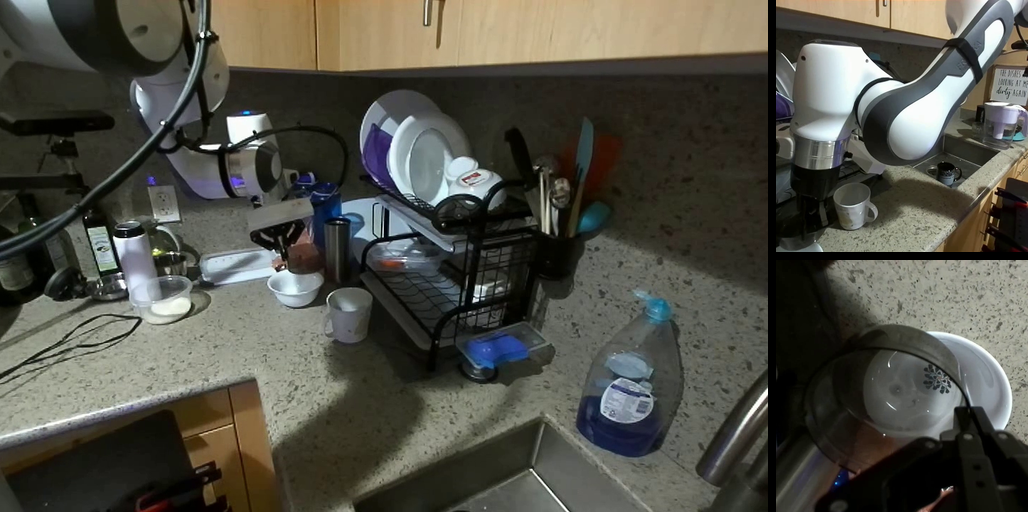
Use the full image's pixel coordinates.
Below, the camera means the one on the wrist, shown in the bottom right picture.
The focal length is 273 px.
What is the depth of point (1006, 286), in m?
0.27
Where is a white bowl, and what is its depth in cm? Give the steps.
Pixel: (990, 383)
Opposite edges: (955, 335), (1008, 420)
Size in pixels = sqrt((1008 - 955)^2 + (420 - 335)^2) = 100 px
Real size ≈ 9.7 cm
Distance = focal length * real size / size in pixels = 273 * 9.7 / 100 = 26.5 cm
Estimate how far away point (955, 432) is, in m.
0.14
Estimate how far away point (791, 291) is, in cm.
29.4
